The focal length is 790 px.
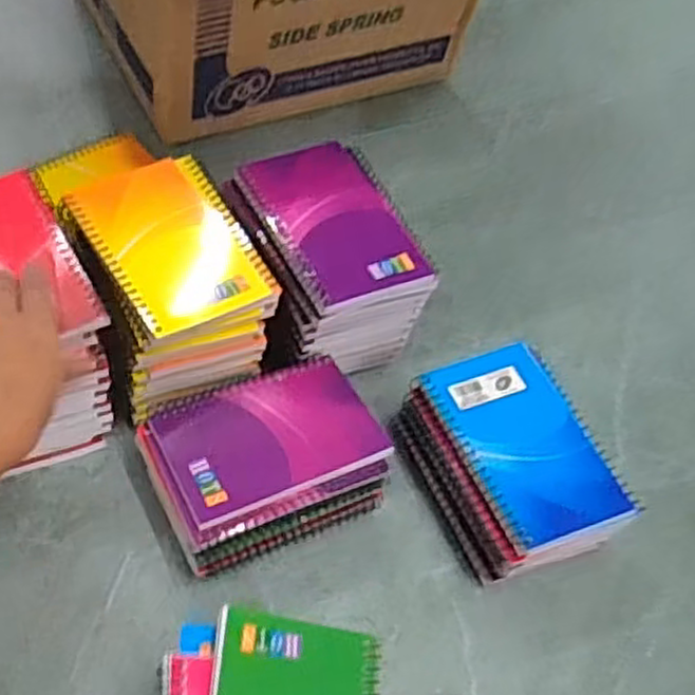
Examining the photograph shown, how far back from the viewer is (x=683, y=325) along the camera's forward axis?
697 mm

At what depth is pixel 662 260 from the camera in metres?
0.73

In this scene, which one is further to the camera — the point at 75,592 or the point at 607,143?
the point at 607,143

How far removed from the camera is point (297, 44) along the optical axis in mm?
697

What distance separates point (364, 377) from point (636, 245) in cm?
28.7

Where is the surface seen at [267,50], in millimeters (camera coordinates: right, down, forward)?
(-71, -249, 685)

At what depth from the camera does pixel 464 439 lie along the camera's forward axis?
0.51 meters

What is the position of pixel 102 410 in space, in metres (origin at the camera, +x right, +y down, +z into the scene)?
(-0.158, 0.041, 0.490)

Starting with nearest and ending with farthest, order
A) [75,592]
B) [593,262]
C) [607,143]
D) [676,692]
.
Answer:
[75,592], [676,692], [593,262], [607,143]

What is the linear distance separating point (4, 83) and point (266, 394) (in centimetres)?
45.1

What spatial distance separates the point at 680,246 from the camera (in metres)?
0.74

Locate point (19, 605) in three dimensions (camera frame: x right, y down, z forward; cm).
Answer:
(-19.5, 15.4, 43.6)

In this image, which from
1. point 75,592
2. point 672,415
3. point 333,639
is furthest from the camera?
point 672,415

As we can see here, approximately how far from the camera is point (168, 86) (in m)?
0.66

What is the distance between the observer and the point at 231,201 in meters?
0.53

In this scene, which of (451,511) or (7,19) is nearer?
(451,511)

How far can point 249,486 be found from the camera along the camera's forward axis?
0.46 metres

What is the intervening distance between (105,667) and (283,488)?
14.7cm

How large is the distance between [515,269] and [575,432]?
0.656 ft

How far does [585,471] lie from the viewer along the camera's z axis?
1.689 ft

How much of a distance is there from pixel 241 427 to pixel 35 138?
1.261 feet

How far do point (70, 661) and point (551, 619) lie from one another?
29.9cm

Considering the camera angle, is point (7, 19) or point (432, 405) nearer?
point (432, 405)
